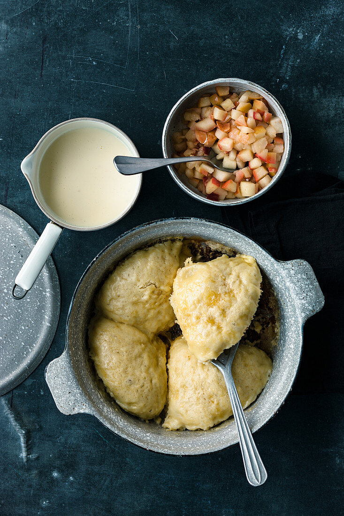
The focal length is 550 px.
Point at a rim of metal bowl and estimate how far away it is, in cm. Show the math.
Pixel: (282, 162)
Edge pixels: (186, 193), (269, 92)
Span in the image = sqrt((269 - 186)^2 + (193 - 92)^2) = 131 px
True span: about 14.1 cm
Depth = focal length * true span / span in the image = 550 * 14.1 / 131 = 59.2 cm
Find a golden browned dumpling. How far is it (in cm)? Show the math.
Pixel: (210, 386)
Edge pixels: (168, 403), (271, 361)
Span in the image = sqrt((271 - 168)^2 + (403 - 361)^2) = 111 px
True span: about 11.9 cm
Depth = focal length * true span / span in the image = 550 * 11.9 / 111 = 59.0 cm
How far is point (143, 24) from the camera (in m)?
0.647
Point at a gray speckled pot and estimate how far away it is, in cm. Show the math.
Pixel: (150, 435)
Edge pixels: (51, 391), (318, 286)
Span in the image = sqrt((318 - 51)^2 + (391 - 286)^2) = 287 px
True span: about 29.9 cm
Depth = focal length * true span / span in the image = 550 * 29.9 / 287 = 57.3 cm
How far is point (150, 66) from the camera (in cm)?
64.6
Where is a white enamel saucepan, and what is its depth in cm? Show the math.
Pixel: (41, 201)
Edge pixels: (18, 298), (94, 118)
Span in the image = sqrt((94 - 18)^2 + (298 - 118)^2) = 195 px
True span: about 21.1 cm
Depth = focal length * true span / span in the image = 550 * 21.1 / 195 = 59.5 cm
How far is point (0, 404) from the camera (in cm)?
67.3
